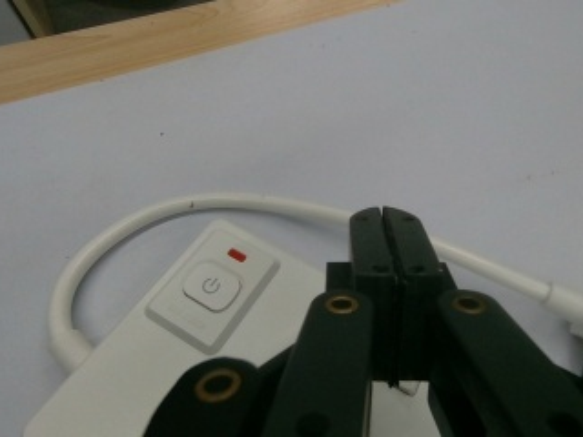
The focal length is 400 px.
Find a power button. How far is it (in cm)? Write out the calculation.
Position in the image: (210, 284)
Edges: (189, 271), (234, 299)
Apparent size = √((234 − 189)² + (299 − 271)²) = 53 px
True size ≈ 1.9 cm
Distance = focal length × true size / apparent size = 400 × 1.9 / 53 = 14.3 cm
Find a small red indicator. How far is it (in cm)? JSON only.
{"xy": [234, 254], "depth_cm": 14.0}
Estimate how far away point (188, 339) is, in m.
0.123
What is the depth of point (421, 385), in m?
0.102
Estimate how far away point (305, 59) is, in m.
0.249
